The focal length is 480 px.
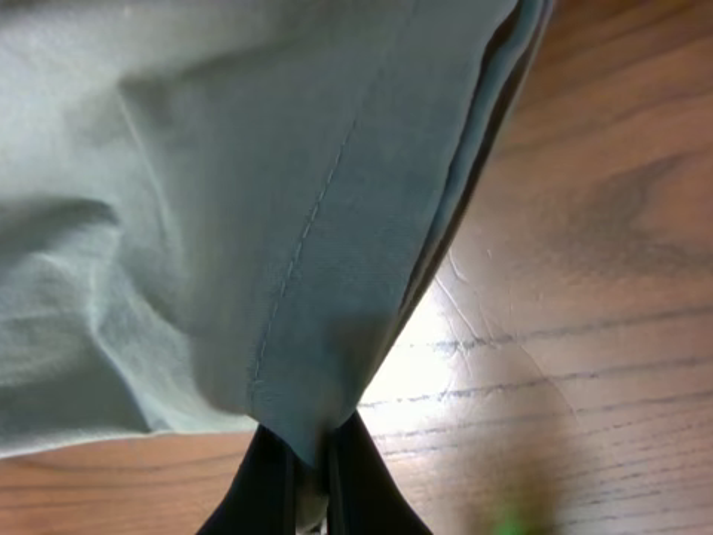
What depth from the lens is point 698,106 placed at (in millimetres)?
150

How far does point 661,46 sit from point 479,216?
69 millimetres

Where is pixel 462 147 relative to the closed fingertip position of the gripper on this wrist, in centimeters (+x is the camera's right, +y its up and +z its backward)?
(4.2, 7.2, -5.9)

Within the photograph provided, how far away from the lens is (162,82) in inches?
6.32

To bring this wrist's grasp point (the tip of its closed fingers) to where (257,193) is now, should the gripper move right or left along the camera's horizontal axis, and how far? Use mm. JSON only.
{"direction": "left", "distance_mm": 26}

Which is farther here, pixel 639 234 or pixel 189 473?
pixel 189 473

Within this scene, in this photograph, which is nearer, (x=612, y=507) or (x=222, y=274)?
(x=222, y=274)

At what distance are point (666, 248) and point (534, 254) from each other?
41mm

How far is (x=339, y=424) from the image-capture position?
0.273 feet

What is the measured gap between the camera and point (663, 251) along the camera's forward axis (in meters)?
0.169

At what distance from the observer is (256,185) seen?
0.558 feet

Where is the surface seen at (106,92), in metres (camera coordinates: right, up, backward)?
(-0.089, 0.062, -0.163)

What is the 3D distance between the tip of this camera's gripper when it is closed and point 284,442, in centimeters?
2.0

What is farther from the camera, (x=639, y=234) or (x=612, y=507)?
(x=612, y=507)

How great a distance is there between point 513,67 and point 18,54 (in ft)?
0.546

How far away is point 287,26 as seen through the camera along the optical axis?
5.82 inches

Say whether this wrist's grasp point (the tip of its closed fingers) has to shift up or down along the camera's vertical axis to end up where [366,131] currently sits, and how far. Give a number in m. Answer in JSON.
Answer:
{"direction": "up", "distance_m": 0.078}

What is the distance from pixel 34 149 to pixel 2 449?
170mm

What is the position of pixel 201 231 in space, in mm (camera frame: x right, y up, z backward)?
(-60, 14, -180)

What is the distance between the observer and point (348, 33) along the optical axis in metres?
0.148

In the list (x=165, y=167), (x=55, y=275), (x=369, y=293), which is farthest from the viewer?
(x=55, y=275)

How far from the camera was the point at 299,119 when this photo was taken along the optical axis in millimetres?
160

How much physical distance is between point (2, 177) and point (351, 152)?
0.142 metres

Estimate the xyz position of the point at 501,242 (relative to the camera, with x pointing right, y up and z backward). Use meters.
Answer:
(0.050, 0.009, -0.175)

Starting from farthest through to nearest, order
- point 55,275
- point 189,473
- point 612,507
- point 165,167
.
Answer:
point 189,473
point 612,507
point 55,275
point 165,167

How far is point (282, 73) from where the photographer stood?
0.155 m

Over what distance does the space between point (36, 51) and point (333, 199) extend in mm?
116
